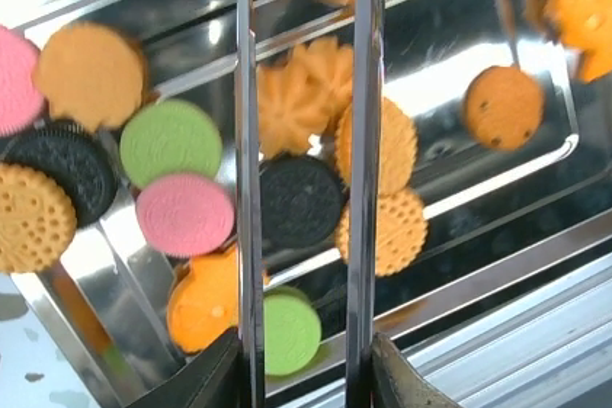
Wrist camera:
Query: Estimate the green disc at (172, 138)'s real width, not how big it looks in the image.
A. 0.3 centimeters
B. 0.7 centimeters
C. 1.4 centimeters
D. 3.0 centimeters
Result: D
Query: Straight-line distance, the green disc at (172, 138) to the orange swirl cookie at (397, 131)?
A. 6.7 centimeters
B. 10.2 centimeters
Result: B
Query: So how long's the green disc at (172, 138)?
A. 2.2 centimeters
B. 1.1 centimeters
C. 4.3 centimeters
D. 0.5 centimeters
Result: C
